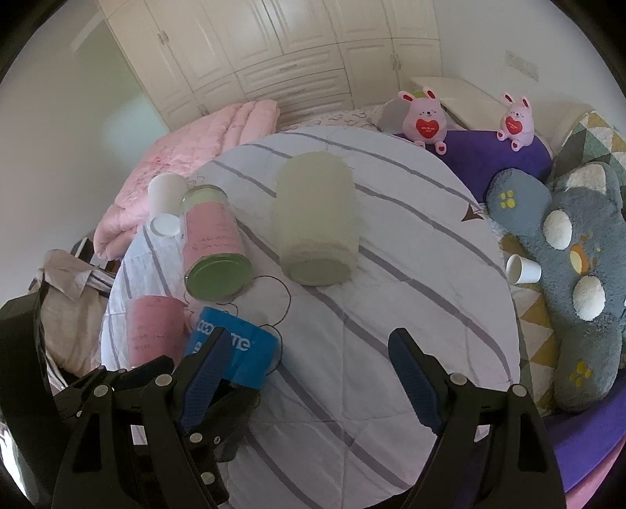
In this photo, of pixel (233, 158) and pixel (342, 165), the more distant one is pixel (233, 158).
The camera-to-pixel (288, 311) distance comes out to 0.21m.
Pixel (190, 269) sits 0.19m from the camera.
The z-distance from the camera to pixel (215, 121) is 1.09m.
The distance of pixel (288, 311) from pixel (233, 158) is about 0.33m.
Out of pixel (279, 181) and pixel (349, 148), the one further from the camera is pixel (349, 148).
